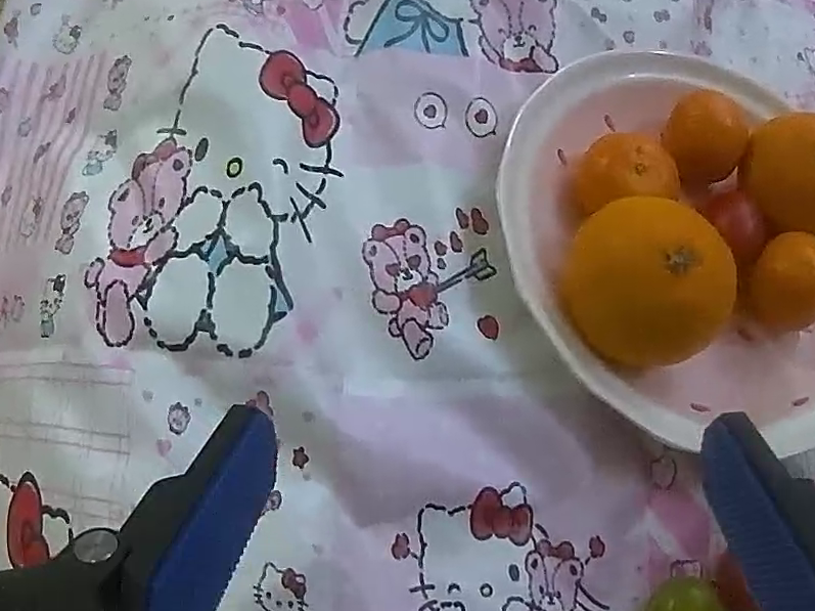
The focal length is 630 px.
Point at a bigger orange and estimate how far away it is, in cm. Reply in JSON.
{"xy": [649, 279], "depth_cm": 20.1}
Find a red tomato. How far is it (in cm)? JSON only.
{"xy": [729, 210], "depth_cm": 26.2}
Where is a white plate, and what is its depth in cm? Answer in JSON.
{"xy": [791, 386], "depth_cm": 24.6}
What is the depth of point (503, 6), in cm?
30.1
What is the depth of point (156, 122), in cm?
23.4
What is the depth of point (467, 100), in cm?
27.0
